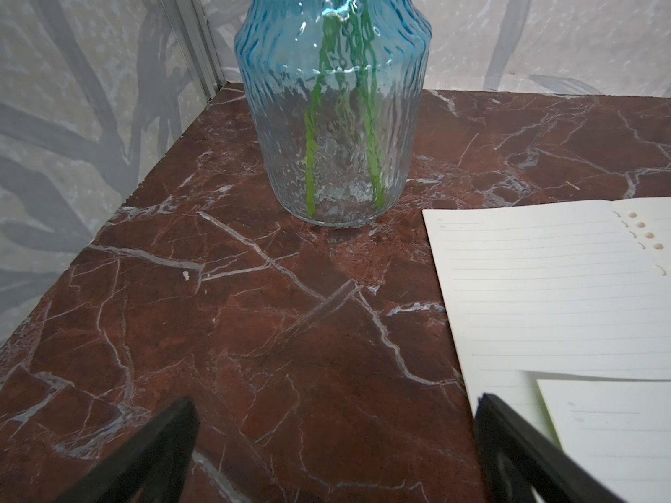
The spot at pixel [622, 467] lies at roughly 5.1 in from the camera.
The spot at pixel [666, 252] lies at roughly 7.7 in from the camera.
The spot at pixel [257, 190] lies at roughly 10.2 in from the camera.
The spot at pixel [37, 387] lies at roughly 6.5 in from the camera.
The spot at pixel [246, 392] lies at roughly 6.3 in from the camera.
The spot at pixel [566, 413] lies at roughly 5.7 in from the camera.
